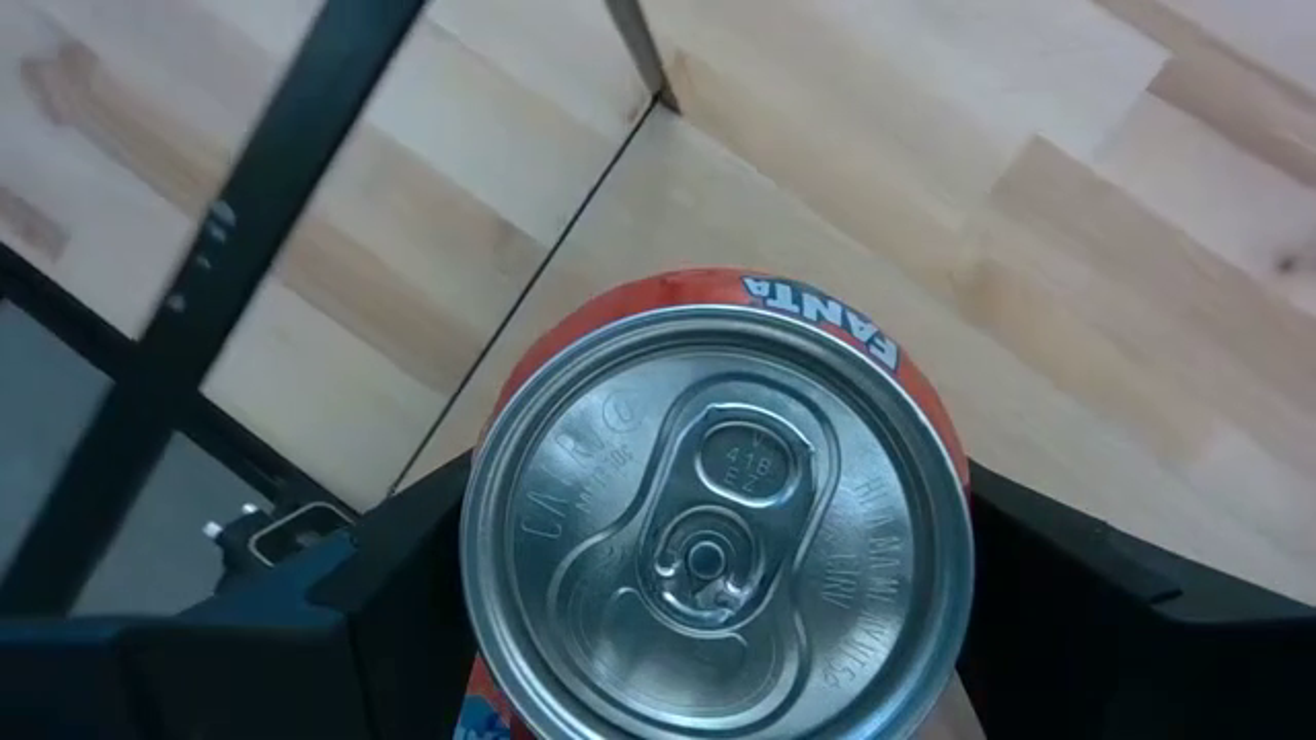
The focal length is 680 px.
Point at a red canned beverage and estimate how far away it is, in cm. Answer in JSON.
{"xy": [720, 541], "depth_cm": 7.1}
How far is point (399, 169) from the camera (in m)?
0.270
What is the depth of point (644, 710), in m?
0.072
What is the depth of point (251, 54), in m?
0.274
